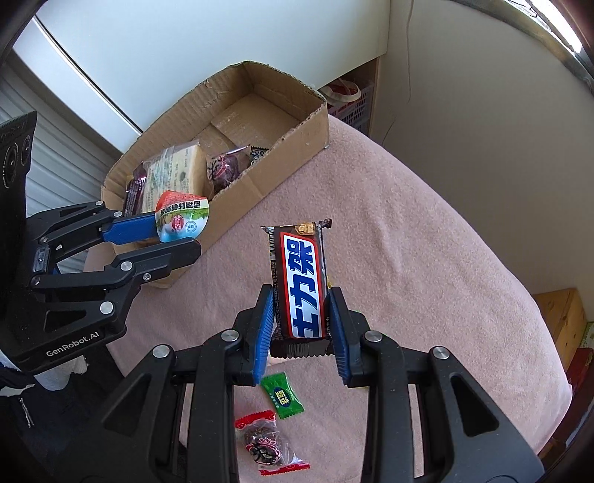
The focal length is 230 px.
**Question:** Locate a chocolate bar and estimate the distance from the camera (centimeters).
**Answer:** (301,281), 11cm

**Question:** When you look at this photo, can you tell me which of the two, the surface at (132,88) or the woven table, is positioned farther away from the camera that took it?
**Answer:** can't see any woven table

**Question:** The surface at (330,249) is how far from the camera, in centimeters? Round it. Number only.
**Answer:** 21

